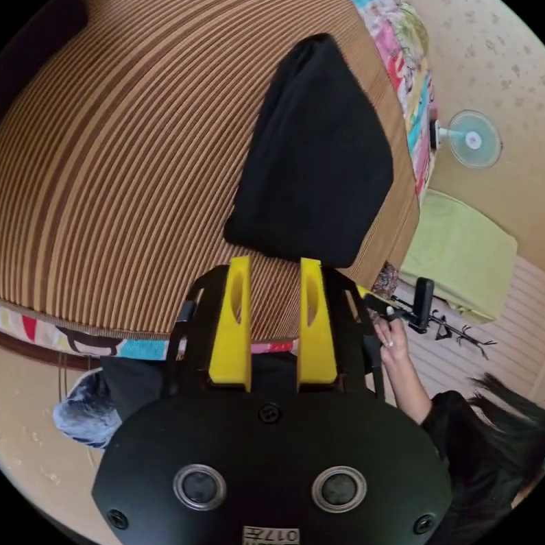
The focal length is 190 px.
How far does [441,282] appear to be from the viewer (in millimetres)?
1666

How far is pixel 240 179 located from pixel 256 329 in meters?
0.32

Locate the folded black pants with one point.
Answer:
[313, 154]

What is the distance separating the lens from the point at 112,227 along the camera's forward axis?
0.18 metres

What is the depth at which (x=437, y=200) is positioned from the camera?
171.2 cm

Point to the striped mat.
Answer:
(117,154)

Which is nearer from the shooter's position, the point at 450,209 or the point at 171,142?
the point at 171,142

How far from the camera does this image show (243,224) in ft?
0.96

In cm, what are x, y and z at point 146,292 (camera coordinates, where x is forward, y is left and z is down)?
(24.1, 17.9, 3.0)

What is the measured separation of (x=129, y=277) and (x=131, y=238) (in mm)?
53

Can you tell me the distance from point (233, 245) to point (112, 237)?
0.18 metres

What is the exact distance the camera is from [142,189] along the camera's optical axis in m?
0.18

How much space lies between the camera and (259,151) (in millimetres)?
253

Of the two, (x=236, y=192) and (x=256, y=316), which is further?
(x=256, y=316)

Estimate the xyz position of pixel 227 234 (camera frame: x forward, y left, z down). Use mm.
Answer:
(292, 70, -59)

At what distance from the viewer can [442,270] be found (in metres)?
1.66

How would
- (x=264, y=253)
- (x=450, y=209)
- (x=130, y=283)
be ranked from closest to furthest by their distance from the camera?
(x=130, y=283) < (x=264, y=253) < (x=450, y=209)

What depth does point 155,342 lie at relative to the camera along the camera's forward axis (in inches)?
10.90

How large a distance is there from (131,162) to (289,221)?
10.46 inches
